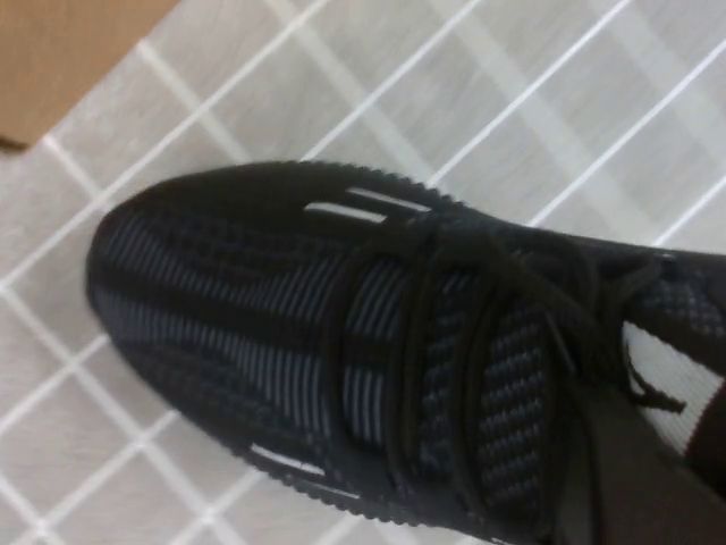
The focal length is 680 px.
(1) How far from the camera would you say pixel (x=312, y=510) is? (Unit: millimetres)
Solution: 263
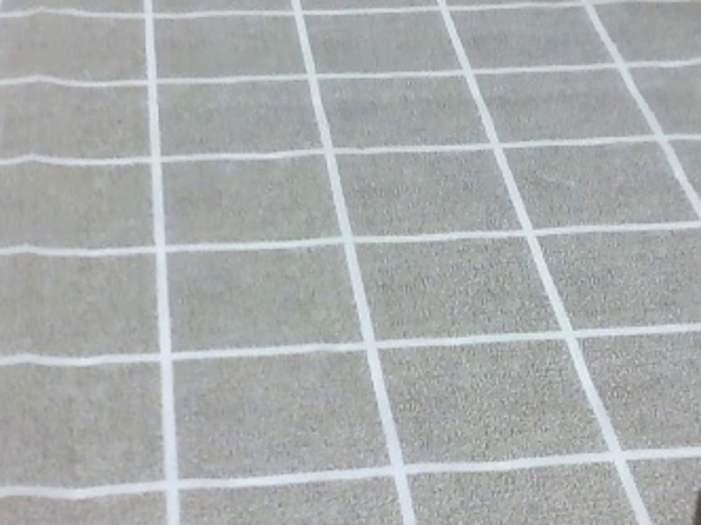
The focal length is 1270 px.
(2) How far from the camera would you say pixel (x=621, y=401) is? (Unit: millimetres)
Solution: 281
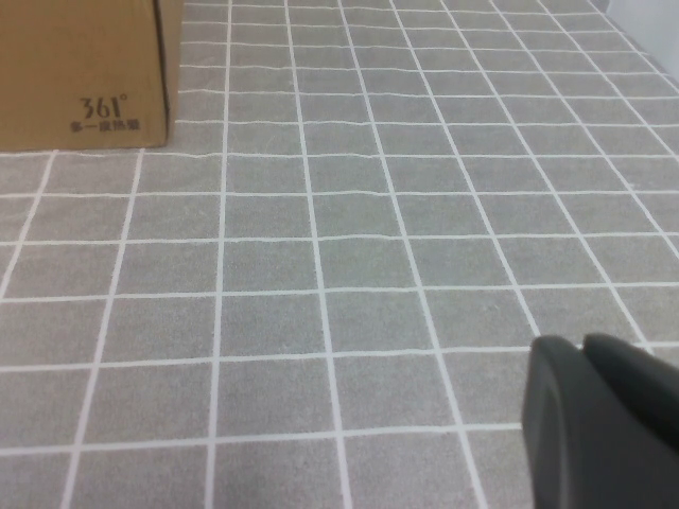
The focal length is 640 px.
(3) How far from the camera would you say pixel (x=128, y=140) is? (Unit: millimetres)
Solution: 384
